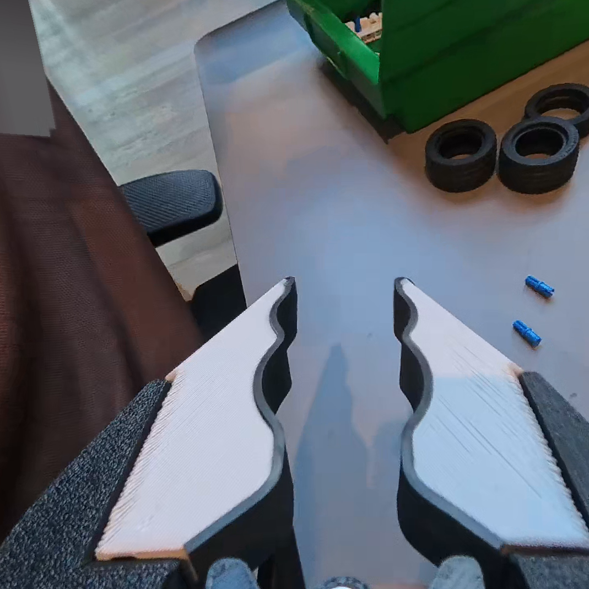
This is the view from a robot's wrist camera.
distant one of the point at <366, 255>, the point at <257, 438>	the point at <366, 255>
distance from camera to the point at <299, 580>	19.7 centimetres
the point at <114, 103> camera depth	221.2 centimetres
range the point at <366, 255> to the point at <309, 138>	13.7 centimetres
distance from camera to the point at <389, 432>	21.0 centimetres
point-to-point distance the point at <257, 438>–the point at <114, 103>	243.2 centimetres
